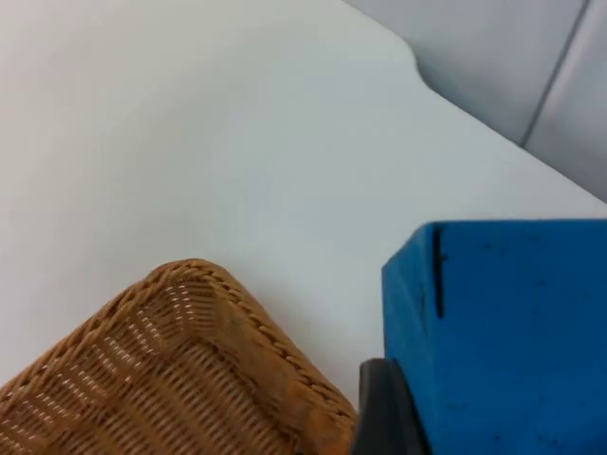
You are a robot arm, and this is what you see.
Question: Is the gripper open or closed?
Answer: It looks partly open, with a black finger beside the blue block.

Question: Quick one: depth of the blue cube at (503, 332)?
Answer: About 8.6 cm.

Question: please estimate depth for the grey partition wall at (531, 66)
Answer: Depth: 44.8 cm.

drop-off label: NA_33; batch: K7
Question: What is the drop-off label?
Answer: NA_33

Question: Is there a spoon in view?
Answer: No, no spoon.

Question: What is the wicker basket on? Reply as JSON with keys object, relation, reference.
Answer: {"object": "wicker basket", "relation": "on", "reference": "white surface"}

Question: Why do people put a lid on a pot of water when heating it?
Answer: A lid traps heat, so the water boils faster.

